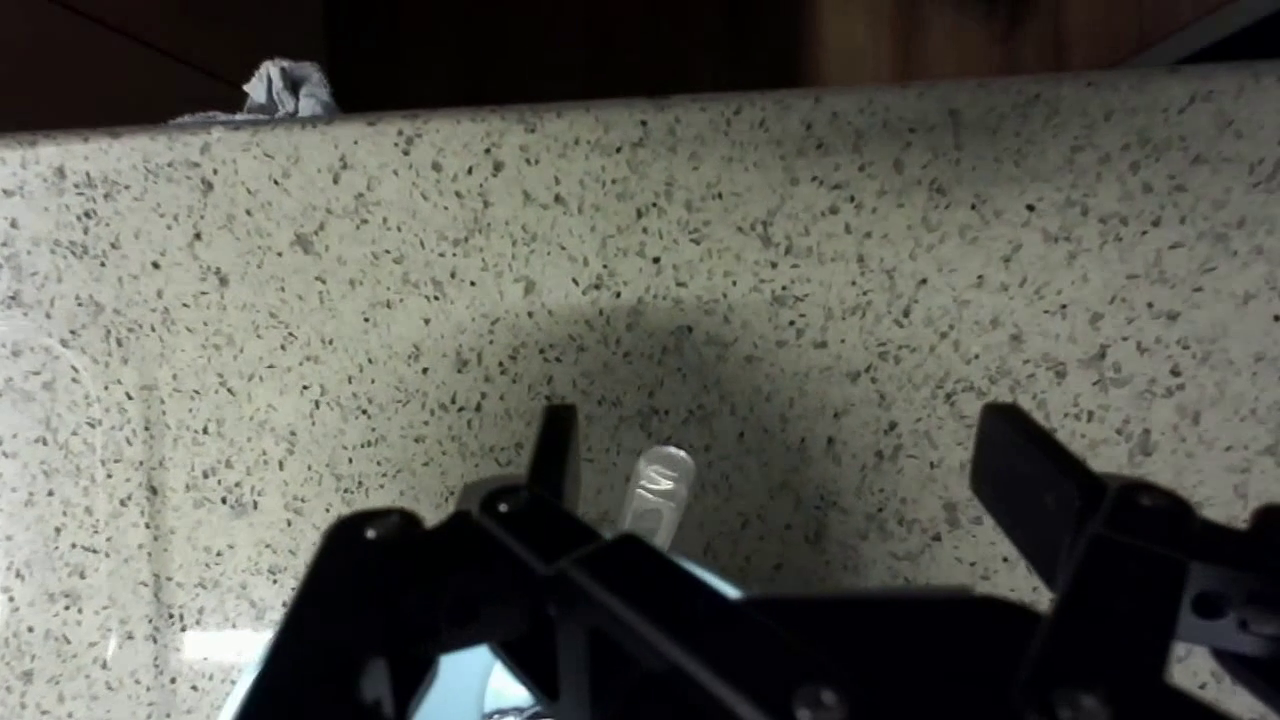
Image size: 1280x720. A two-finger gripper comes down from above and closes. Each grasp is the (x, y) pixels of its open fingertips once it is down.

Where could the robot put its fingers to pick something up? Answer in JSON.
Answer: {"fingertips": [[603, 442], [731, 485]]}

